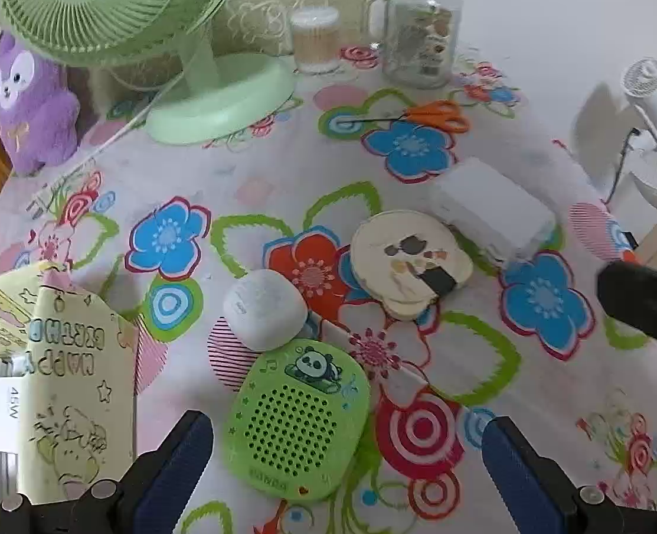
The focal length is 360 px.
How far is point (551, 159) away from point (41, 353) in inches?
16.35

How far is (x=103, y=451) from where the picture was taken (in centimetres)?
14.9

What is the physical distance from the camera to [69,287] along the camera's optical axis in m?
0.155

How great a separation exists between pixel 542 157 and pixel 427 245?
18.0 centimetres

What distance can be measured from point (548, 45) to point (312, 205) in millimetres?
517

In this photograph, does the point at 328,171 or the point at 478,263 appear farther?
the point at 328,171

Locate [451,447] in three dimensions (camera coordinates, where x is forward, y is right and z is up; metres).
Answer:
(0.176, 0.069, -0.099)

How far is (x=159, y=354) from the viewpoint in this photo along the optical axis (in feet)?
0.710

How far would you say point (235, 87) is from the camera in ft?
1.135

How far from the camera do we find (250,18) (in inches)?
14.86

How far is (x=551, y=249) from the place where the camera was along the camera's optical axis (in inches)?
9.54

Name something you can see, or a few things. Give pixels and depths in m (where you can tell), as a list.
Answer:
- white rounded case [263, 309]: 0.204 m
- green panda speaker [298, 423]: 0.183 m
- white box [492, 210]: 0.222 m
- purple plush [32, 104]
- cotton-swab tub [315, 39]: 0.351 m
- yellow patterned bag [81, 404]: 0.143 m

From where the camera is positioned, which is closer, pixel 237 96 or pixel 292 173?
pixel 292 173

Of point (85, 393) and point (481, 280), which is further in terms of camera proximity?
point (481, 280)

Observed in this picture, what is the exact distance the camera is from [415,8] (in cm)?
27.8

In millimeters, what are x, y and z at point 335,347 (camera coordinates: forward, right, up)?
(213, 4, -48)

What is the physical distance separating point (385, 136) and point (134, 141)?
273 millimetres

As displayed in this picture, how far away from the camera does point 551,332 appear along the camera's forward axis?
20.7 cm
